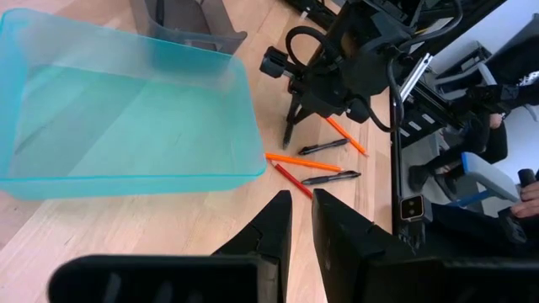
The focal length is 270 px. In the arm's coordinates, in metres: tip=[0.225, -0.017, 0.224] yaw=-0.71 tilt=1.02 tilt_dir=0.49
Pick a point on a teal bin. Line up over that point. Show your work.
Teal bin: at (128, 122)
Where the gripper would land: (165, 278)
Offset right in the picture ≈ -0.082 m
Offset up in the picture ≈ 0.174 m
Picture right, in the arm's axes = (cos(yaw), sin(yaw)) = (cos(-0.71), sin(-0.71)) = (0.758, -0.652)
Picture up, in the arm's axes = (-sin(yaw), cos(yaw)) = (0.652, 0.758)
Move = offset right × picture right + offset up × picture up = -0.082 × (0.758, -0.652) + 0.174 × (0.652, 0.758) = (0.051, 0.185) m
Target = tip + move = (0.225, -0.017) + (0.051, 0.185) = (0.276, 0.168) m
Length of the move = √(0.051² + 0.185²) = 0.192 m
Already lined up (within 0.02 m)? 0.192 ≥ 0.02, so no
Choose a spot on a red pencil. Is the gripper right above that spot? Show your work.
Red pencil: at (280, 167)
Where the gripper would land: (165, 278)
Offset right in the picture ≈ 0.136 m
Offset up in the picture ≈ 0.167 m
Picture right, in the arm's axes = (cos(yaw), sin(yaw)) = (cos(-0.71), sin(-0.71)) = (0.758, -0.652)
Picture up, in the arm's axes = (-sin(yaw), cos(yaw)) = (0.652, 0.758)
Move = offset right × picture right + offset up × picture up = 0.136 × (0.758, -0.652) + 0.167 × (0.652, 0.758) = (0.212, 0.038) m
Target = tip + move = (0.225, -0.017) + (0.212, 0.038) = (0.437, 0.021) m
Length of the move = √(0.212² + 0.038²) = 0.215 m
Lined up (within 0.02 m)? 0.215 ≥ 0.02, so no
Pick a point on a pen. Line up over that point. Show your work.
Pen: at (347, 175)
Where the gripper would land: (165, 278)
Offset right in the picture ≈ 0.277 m
Offset up in the picture ≈ 0.190 m
Picture right, in the arm's axes = (cos(yaw), sin(yaw)) = (cos(-0.71), sin(-0.71)) = (0.758, -0.652)
Picture up, in the arm's axes = (-sin(yaw), cos(yaw)) = (0.652, 0.758)
Move = offset right × picture right + offset up × picture up = 0.277 × (0.758, -0.652) + 0.190 × (0.652, 0.758) = (0.334, -0.037) m
Target = tip + move = (0.225, -0.017) + (0.334, -0.037) = (0.559, -0.054) m
Length of the move = √(0.334² + (-0.037)²) = 0.336 m
Already lined up (within 0.02 m)? 0.336 ≥ 0.02, so no
